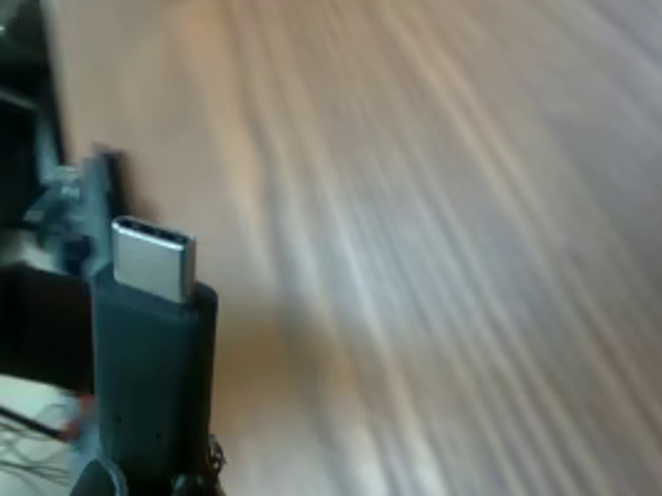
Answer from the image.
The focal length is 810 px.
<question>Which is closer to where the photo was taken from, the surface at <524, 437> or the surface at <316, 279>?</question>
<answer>surface at <524, 437></answer>
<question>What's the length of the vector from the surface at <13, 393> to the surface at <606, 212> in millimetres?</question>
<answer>288</answer>
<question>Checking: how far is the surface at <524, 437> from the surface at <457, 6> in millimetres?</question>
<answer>181</answer>
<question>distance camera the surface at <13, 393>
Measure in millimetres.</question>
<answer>398</answer>
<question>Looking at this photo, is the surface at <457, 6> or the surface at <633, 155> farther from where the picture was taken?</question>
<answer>surface at <457, 6></answer>
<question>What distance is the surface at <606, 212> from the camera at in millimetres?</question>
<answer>290</answer>
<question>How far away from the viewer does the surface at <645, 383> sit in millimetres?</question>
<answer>268</answer>
